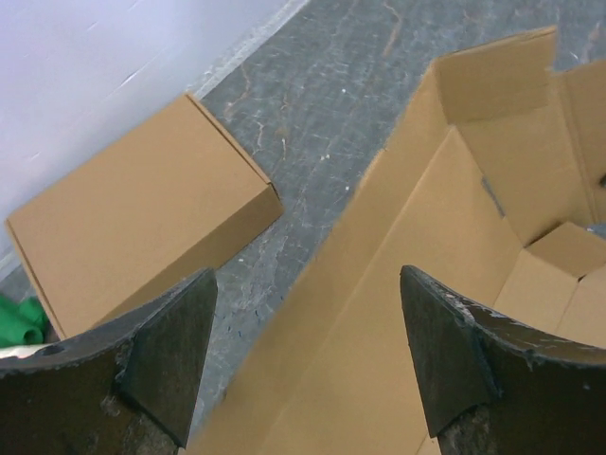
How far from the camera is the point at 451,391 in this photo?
0.310ft

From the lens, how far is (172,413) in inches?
3.99

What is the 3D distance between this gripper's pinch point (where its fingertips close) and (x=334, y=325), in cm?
6.4

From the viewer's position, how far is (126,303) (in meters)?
0.37

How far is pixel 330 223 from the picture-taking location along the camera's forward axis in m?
0.43

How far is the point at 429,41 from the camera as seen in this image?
0.52 m

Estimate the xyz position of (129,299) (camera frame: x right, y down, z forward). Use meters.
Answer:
(-0.180, 0.072, 0.367)

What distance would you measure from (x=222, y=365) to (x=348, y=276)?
0.819ft

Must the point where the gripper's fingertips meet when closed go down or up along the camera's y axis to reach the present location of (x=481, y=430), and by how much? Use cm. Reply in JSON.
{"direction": "down", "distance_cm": 2.5}

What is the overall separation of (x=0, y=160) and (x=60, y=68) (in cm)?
11.9

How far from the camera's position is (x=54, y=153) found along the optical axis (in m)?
0.43

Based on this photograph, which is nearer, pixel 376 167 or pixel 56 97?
pixel 376 167

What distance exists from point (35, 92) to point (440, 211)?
1.361ft

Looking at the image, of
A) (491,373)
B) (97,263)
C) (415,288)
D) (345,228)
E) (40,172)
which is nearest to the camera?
(491,373)

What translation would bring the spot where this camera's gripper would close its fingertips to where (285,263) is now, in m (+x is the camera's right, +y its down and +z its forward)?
(-0.024, 0.023, 0.273)

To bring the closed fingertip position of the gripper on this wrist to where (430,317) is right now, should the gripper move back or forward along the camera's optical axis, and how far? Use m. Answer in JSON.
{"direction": "back", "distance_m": 0.040}

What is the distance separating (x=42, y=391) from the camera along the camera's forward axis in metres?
0.05

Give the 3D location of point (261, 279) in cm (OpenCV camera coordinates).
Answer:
(-5.3, 5.9, 41.9)

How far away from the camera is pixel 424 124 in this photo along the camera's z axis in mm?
217

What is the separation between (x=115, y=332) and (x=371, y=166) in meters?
0.14

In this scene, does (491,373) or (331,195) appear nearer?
(491,373)

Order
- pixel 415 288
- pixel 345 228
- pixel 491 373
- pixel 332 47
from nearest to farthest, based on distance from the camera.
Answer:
1. pixel 491 373
2. pixel 415 288
3. pixel 345 228
4. pixel 332 47

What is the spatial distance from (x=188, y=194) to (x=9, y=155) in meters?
0.20

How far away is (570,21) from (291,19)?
39.4 cm

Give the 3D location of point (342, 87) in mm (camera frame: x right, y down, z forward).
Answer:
(46, -192, 508)

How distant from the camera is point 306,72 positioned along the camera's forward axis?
0.53 metres
